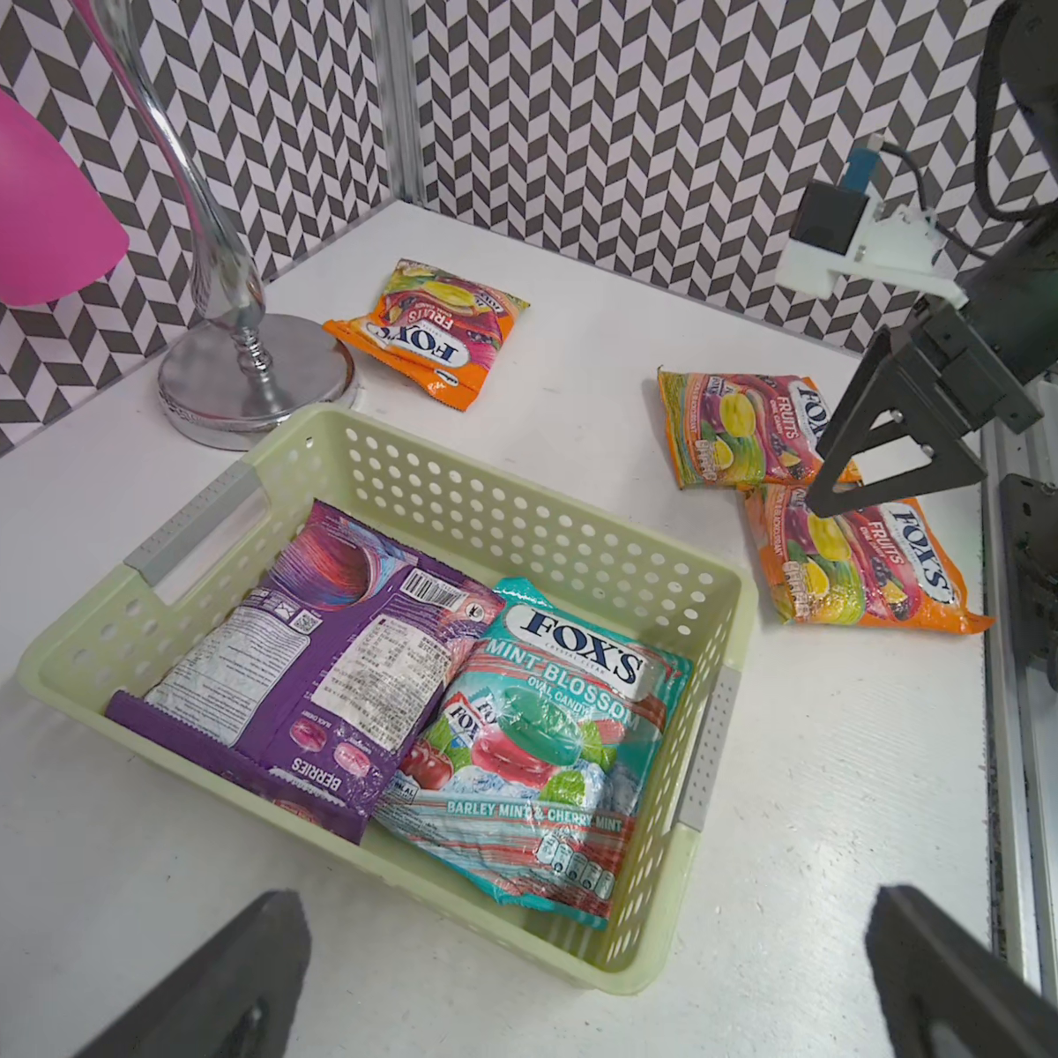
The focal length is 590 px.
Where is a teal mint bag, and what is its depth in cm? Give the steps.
Pixel: (517, 787)
Opposite edges: (481, 887), (608, 631)
Size in the image = √((608 - 481)² + (887 - 631)²) = 286 px
True size ≈ 15.2 cm
Distance = focal length × true size / size in the image = 590 × 15.2 / 286 = 31.4 cm
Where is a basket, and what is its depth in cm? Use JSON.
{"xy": [482, 519], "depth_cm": 39.0}
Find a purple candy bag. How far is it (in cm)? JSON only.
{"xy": [294, 703], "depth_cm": 30.1}
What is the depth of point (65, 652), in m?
0.274
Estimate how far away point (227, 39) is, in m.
0.506
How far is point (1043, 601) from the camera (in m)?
0.435
